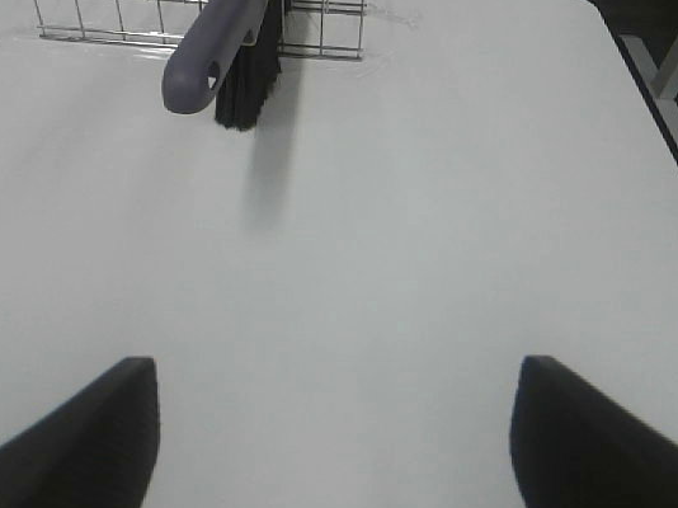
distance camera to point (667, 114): 69.2 inches
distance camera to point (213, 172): 19.3 inches
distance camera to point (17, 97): 20.8 inches
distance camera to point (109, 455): 3.8 inches
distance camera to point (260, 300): 16.5 inches
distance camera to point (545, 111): 22.4 inches
